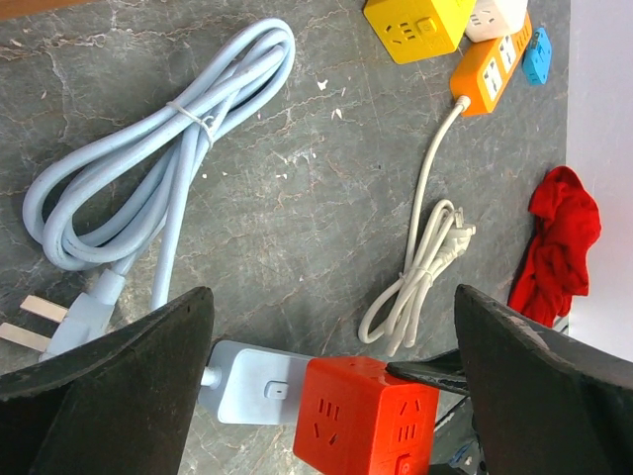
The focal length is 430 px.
What's the depth of the spot at (310, 220) in this frame?
31.4 cm
What's the depth of the cube near (360, 416) in this frame?
22.1 cm
What's the depth of the spot at (328, 74) in this frame?
31.5 cm
What's the depth of the spot at (273, 328) in this frame?
29.8 cm
What's the depth of the spot at (226, 59) in this frame?
22.0 cm
What's the depth of the spot at (122, 156) in this frame?
19.7 cm
What's the distance from my viewpoint to the spot at (235, 188)?
26.8 cm
distance from camera to the spot at (145, 78)?
22.5 cm
